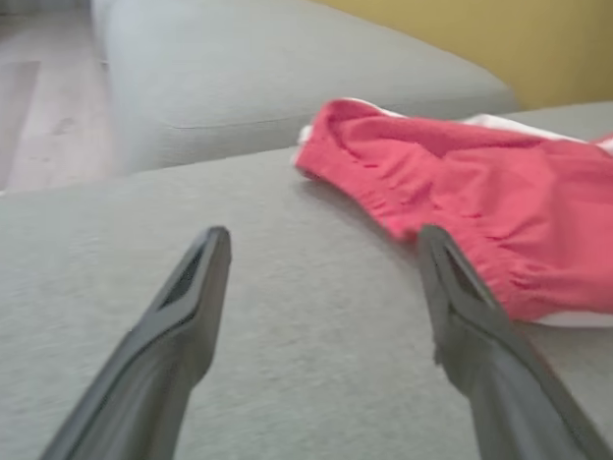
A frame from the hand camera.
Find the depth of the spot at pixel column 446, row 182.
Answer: 23.5 centimeters.
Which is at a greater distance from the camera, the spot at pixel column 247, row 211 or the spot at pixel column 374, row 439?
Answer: The spot at pixel column 247, row 211.
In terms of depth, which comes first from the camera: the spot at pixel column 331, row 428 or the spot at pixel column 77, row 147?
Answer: The spot at pixel column 331, row 428.
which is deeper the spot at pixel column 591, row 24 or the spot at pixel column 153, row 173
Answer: The spot at pixel column 591, row 24.
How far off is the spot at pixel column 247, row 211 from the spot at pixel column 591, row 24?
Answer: 61.8 centimeters.
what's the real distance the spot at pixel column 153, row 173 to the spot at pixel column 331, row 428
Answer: 24.0 centimeters.
